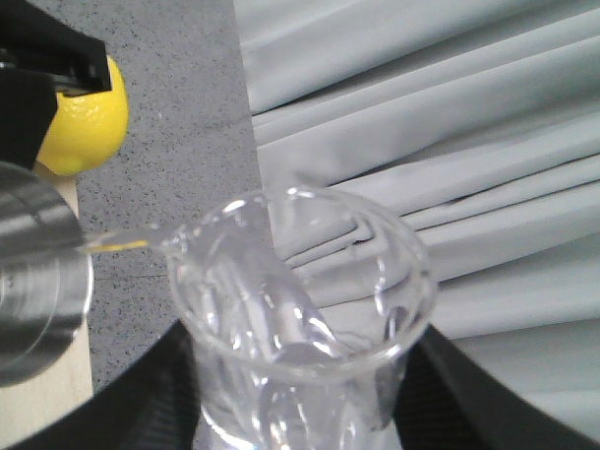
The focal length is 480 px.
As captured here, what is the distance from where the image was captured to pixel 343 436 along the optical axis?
90 mm

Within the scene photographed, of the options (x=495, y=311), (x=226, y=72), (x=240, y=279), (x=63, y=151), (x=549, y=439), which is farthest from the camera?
(x=226, y=72)

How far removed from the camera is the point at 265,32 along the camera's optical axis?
25.98 inches

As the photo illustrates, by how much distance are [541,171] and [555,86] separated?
0.10 metres

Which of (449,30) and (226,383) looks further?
(449,30)

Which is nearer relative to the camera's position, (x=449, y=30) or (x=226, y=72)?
(x=449, y=30)

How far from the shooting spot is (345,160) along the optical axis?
1.977ft

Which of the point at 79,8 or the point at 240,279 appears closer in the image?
the point at 240,279

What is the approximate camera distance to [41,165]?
303 millimetres

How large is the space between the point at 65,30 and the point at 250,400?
0.439 ft

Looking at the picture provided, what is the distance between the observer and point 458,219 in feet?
1.74

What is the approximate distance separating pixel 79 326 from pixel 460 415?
0.09 m

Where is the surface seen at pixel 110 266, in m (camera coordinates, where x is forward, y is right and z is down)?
(0.368, -0.143, 0.031)

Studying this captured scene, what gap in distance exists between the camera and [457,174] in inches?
20.83

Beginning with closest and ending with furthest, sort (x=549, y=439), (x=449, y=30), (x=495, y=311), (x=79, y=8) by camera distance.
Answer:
(x=549, y=439) < (x=79, y=8) < (x=495, y=311) < (x=449, y=30)

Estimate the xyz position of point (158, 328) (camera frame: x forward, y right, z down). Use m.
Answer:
(0.405, -0.117, 0.086)

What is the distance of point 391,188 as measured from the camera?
0.57 m

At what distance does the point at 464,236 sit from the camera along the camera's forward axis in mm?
522

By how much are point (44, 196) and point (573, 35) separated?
1.799ft

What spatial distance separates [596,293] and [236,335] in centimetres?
47.8

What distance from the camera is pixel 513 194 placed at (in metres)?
0.51

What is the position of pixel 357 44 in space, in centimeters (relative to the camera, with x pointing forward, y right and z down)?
(59.6, 7.2, -22.4)
